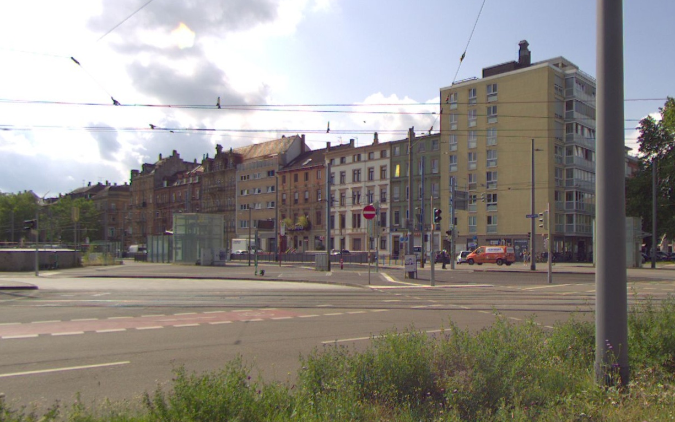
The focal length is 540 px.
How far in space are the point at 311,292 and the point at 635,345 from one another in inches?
462

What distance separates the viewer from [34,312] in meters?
12.3

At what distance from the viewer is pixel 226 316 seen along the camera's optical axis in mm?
11560

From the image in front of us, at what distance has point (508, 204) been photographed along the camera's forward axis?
217 feet

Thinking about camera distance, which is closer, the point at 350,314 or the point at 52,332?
the point at 52,332

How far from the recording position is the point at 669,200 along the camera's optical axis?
61.3 m

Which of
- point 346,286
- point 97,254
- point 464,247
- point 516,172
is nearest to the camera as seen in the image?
point 346,286

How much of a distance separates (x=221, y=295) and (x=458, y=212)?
58247 millimetres

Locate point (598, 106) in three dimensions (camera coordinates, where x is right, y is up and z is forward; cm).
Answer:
(247, 95, 503)

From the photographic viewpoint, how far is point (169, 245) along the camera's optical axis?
47836mm

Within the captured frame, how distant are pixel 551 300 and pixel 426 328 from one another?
6.20 metres

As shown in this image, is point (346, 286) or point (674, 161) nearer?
point (346, 286)

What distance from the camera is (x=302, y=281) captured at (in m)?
23.0

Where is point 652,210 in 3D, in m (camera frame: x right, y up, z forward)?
(34.68, 0.10, 57.57)

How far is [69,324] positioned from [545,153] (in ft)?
201

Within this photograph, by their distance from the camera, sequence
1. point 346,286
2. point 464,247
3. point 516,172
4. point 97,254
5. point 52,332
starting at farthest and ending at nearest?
point 516,172 → point 464,247 → point 97,254 → point 346,286 → point 52,332

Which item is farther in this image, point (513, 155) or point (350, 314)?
point (513, 155)

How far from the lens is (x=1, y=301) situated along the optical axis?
15.3 m

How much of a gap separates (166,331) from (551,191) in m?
64.9

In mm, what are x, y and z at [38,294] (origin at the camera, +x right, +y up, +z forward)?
(-8976, -2439, 16891)

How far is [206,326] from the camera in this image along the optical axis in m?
10.3

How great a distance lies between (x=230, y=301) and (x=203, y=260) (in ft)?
104

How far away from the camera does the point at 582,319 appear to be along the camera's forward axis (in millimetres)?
6439
